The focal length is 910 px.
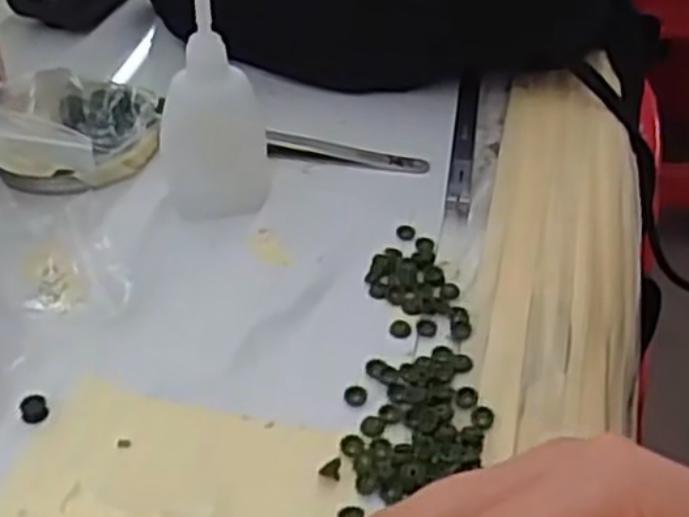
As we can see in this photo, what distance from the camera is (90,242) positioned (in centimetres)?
37.4

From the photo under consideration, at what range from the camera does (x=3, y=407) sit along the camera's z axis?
0.322 meters

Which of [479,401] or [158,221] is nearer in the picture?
[479,401]

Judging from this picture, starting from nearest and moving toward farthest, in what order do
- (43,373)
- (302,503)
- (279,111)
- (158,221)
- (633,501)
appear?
(633,501), (302,503), (43,373), (158,221), (279,111)

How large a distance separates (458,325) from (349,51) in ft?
0.709

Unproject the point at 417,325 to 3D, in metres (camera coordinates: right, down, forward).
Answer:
(0.029, 0.026, 0.355)

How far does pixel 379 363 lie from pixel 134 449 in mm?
90

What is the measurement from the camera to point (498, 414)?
0.320 meters

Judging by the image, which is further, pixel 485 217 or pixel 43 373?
pixel 485 217

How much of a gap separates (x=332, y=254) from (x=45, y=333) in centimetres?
11.5

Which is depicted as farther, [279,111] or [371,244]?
[279,111]

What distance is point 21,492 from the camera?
0.986 ft

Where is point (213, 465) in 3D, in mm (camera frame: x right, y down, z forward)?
(-42, 67, 311)

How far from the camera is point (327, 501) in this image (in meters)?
0.299

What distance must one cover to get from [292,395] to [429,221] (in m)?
0.109

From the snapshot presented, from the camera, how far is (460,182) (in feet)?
1.338

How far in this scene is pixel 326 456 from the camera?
311 millimetres

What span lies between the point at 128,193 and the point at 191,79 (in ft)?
0.199

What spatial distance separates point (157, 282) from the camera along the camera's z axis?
362 mm

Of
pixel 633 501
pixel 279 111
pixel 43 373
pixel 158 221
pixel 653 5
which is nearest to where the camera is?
pixel 633 501

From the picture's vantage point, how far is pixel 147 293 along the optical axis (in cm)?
35.6

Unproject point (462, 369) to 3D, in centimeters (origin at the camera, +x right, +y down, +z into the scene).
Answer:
(4.3, 4.0, 33.6)

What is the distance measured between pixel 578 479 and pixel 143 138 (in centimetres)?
29.0
